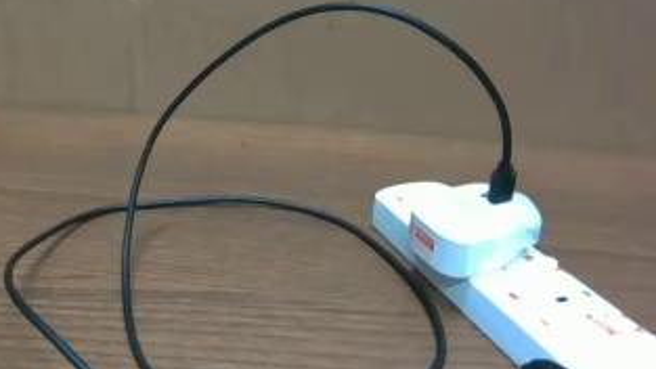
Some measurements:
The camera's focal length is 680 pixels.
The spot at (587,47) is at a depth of 610 mm.
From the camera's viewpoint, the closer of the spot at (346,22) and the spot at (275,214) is the spot at (275,214).
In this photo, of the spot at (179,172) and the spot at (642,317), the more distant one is the spot at (179,172).
